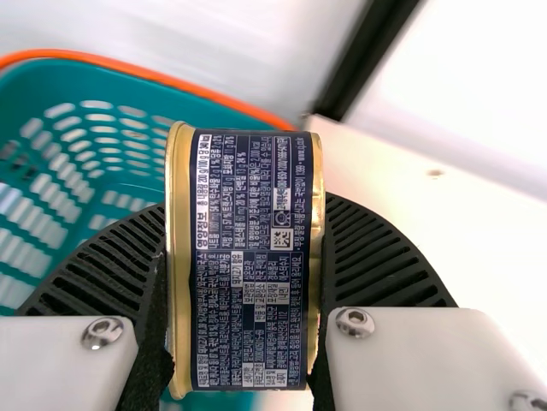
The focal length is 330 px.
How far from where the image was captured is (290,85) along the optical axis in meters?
0.410

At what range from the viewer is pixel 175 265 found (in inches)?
3.93

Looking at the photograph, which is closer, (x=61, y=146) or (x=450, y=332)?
(x=450, y=332)

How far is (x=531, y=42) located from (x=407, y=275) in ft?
1.107

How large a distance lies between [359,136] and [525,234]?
0.238 meters

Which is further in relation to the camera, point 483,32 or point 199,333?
point 483,32

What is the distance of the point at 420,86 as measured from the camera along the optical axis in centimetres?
36.8

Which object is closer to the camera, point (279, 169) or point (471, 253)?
point (279, 169)

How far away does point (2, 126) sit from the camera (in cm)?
26.3

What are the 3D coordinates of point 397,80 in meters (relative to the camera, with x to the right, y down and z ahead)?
(0.138, -0.133, 0.367)

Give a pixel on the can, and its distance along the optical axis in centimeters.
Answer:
(248,258), 10.1 centimeters

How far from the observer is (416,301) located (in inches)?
3.23

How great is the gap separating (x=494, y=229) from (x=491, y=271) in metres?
0.056

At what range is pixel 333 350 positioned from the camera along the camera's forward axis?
0.204 feet

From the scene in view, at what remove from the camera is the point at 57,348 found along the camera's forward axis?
61 mm

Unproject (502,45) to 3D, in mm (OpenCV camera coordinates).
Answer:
(216, -145, 310)

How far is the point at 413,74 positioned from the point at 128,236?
0.353 meters

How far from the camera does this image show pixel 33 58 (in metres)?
0.280
